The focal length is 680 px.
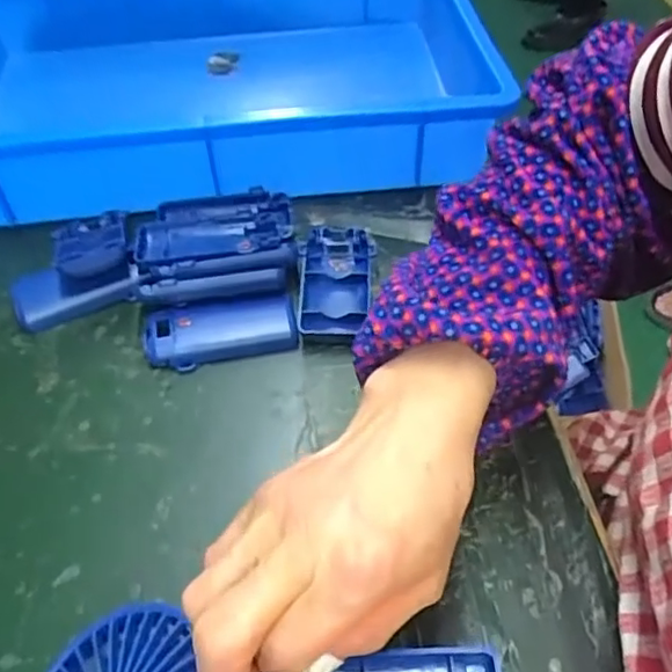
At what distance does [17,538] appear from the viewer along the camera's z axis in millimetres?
358

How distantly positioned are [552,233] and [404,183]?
9.97 inches

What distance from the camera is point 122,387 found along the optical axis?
416 mm

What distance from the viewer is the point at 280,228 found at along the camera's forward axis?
1.580ft

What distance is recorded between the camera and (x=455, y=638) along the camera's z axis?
1.039 ft

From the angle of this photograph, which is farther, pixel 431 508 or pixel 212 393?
pixel 212 393

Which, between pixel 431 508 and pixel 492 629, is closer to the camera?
pixel 431 508

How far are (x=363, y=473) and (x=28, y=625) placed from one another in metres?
0.196

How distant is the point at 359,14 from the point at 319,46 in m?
0.051

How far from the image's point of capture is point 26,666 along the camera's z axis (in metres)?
0.314

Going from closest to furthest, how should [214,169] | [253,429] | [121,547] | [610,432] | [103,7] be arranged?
1. [121,547]
2. [253,429]
3. [610,432]
4. [214,169]
5. [103,7]

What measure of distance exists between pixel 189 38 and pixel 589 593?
604mm

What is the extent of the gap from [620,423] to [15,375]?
0.386 m

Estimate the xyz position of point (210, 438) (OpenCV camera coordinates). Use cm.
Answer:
(-7.2, 5.9, 39.4)

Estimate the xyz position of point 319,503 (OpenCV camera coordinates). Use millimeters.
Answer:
(-6, 58, 236)

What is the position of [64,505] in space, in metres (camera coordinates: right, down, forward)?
(-0.145, 0.091, 0.369)

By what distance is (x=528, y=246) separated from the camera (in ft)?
0.991

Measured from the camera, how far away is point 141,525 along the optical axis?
1.175 ft

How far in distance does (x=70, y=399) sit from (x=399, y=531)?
0.259m

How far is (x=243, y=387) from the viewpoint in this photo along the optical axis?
0.415m

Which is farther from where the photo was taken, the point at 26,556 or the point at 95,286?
the point at 95,286

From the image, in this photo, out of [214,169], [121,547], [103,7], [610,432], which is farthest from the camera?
[103,7]

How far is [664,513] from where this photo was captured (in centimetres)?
23.8
